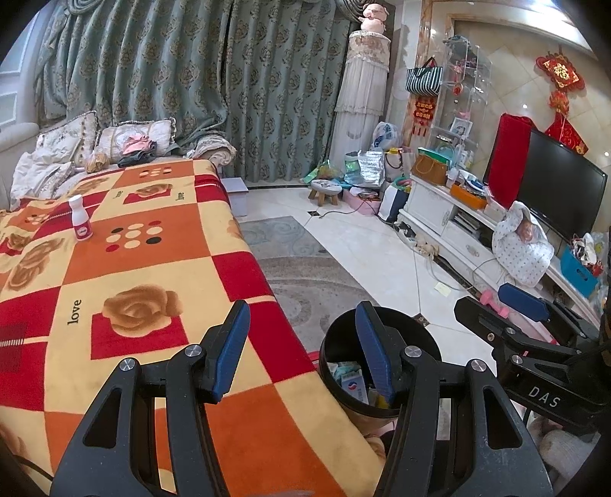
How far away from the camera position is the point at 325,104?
81.50 inches

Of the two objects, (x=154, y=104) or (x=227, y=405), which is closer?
(x=227, y=405)

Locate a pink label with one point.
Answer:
(83,230)

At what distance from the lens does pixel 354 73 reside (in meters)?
1.760

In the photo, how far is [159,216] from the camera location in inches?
20.30

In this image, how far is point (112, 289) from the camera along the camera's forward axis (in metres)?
0.302

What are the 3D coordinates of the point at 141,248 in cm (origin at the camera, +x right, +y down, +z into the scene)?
(-33.3, -0.4, 40.5)

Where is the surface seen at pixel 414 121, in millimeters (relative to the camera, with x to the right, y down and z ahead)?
(1039, -1202, 1782)

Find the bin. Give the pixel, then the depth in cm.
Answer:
(336, 344), 40.9 cm

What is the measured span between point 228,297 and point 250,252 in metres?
0.135

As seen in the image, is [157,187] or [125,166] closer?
[157,187]

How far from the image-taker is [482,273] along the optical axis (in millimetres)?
1183

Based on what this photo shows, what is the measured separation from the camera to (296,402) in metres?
0.228

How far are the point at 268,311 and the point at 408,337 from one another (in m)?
0.257

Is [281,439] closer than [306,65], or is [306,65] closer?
[281,439]

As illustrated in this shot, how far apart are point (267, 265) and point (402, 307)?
0.720m

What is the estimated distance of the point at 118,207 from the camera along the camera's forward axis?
20.94 inches

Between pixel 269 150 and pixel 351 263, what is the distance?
4.670 feet

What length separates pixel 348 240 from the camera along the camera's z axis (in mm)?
1536
